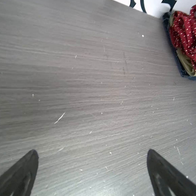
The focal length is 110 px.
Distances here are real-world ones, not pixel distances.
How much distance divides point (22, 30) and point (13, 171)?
222 millimetres

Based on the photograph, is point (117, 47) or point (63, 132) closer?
point (63, 132)

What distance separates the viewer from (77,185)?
0.180 m

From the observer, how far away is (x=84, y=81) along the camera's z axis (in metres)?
0.230

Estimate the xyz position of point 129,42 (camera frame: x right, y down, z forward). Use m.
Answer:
(0.092, -0.155, 0.333)

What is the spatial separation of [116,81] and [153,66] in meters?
0.164

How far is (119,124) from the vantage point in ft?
0.805

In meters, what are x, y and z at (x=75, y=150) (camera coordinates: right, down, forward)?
(-0.039, 0.081, 0.190)

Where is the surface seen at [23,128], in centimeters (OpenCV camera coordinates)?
(-11.1, 4.2, 16.2)

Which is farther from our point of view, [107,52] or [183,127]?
[183,127]

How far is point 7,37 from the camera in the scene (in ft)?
0.590

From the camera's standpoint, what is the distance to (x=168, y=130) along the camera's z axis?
0.312 meters

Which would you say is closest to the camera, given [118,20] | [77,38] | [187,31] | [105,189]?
[105,189]

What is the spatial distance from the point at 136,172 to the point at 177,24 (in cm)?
46.4

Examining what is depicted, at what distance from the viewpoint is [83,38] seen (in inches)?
10.14

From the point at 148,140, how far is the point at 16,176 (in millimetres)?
267

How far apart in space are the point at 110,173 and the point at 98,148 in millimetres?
45

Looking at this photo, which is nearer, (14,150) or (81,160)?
(14,150)

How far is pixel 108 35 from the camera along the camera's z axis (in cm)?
29.9

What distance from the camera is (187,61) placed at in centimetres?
39.7

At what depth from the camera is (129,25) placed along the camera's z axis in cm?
35.8

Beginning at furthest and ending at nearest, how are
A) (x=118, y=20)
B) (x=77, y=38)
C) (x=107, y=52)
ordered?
(x=118, y=20) > (x=107, y=52) > (x=77, y=38)

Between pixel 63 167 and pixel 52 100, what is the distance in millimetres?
101
